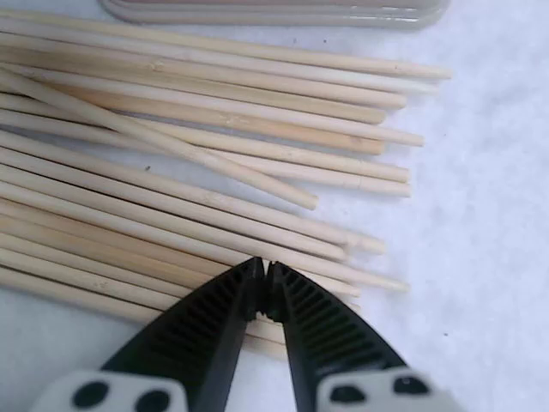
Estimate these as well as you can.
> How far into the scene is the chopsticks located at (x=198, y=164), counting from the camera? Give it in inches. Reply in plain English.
Depth: 5.7 inches.
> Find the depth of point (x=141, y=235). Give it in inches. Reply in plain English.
I'd say 5.5 inches.
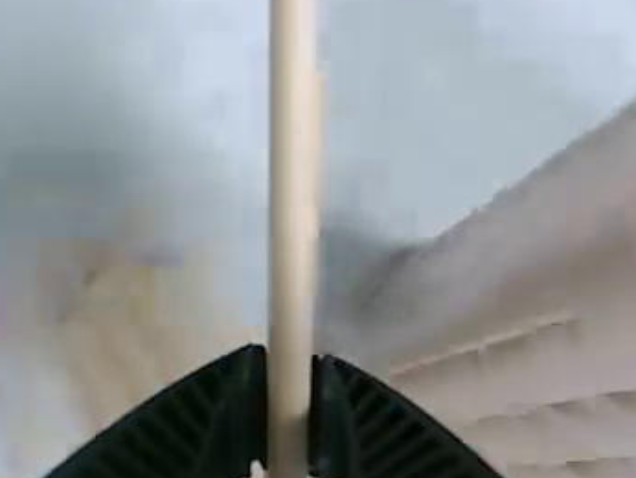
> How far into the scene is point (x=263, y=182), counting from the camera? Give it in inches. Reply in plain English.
Depth: 10.6 inches.
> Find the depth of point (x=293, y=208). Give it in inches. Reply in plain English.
I'd say 4.8 inches.
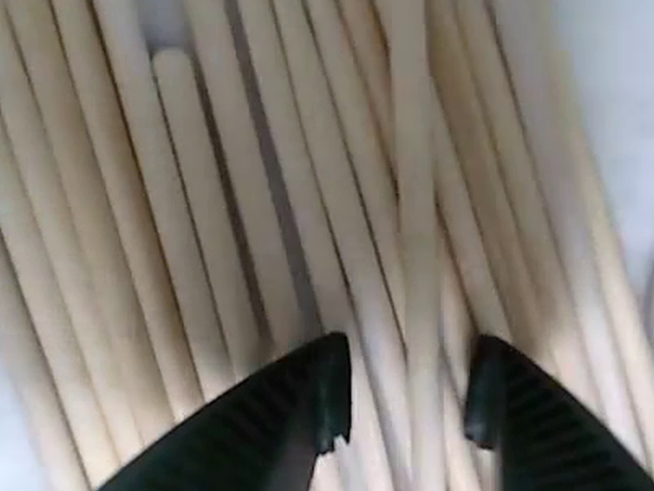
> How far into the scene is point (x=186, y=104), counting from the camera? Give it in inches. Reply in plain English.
Depth: 4.5 inches.
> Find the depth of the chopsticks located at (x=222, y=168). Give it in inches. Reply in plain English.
I'd say 4.7 inches.
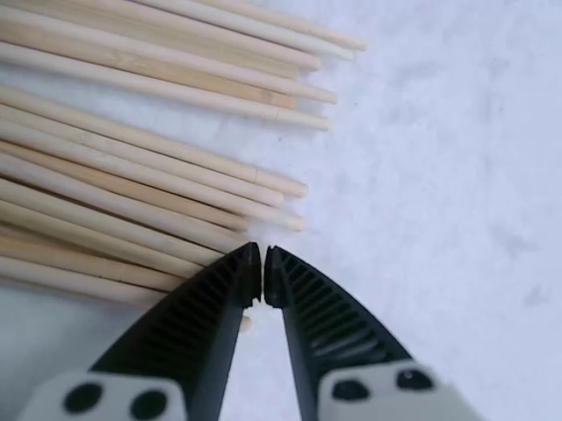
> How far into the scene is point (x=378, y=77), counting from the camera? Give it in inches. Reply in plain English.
Depth: 7.2 inches.
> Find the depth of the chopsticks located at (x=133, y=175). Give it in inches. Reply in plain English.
I'd say 5.8 inches.
